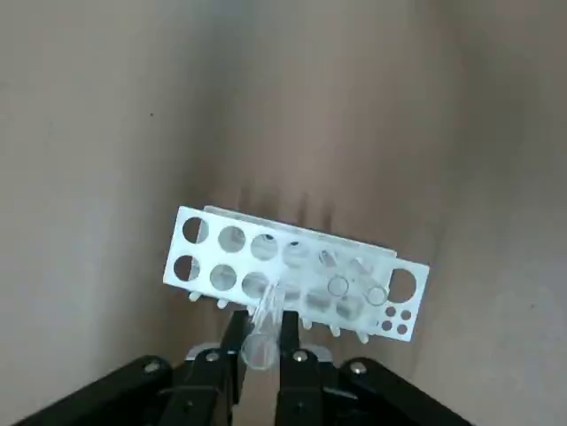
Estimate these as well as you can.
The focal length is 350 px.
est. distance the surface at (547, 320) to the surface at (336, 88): 36.2 centimeters.
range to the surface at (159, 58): 38.4 centimeters.
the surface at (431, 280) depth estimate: 39.4 centimeters.
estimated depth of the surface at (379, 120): 38.6 centimeters.
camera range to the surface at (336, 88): 38.4 centimeters.
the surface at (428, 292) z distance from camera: 39.5 centimeters.
